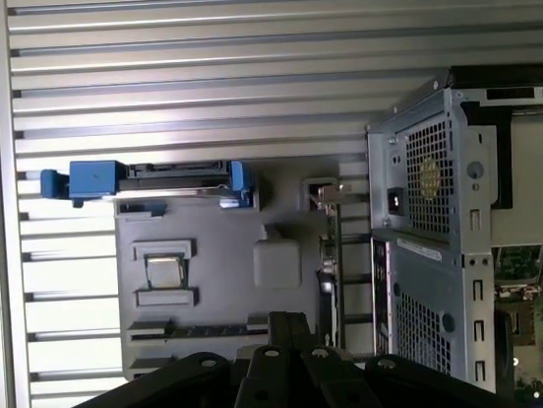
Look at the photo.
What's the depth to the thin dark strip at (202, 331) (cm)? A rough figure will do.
36cm

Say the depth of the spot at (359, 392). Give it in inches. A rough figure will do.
3in

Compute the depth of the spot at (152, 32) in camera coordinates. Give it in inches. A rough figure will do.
15in

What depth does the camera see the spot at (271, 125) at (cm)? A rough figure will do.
38cm

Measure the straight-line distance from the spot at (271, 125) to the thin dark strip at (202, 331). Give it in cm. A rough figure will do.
21cm

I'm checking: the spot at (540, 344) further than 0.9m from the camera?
nope

